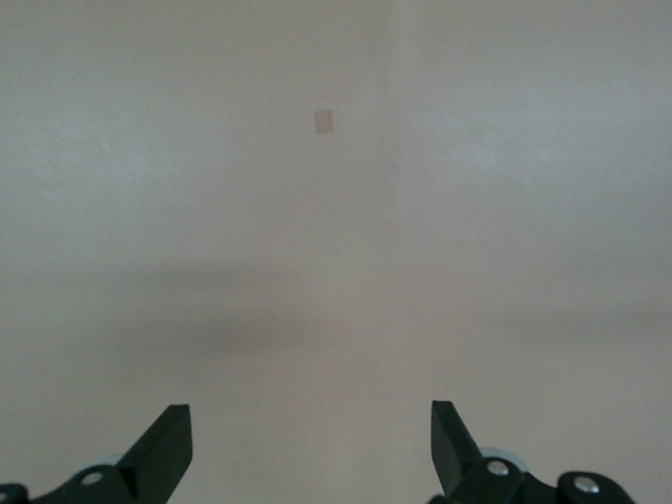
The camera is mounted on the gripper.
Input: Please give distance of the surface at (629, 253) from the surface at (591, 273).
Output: ~5.5 cm
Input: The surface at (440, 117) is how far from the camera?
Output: ~52.3 cm
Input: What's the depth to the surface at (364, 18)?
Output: ~50.9 cm
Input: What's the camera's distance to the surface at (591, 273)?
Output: ~54.5 cm
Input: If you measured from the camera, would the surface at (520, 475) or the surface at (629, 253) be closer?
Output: The surface at (520, 475)
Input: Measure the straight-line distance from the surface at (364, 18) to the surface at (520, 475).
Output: ~54.1 cm
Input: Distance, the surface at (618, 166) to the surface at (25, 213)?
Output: ~79.8 cm
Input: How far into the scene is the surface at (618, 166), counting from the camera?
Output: ~52.4 cm
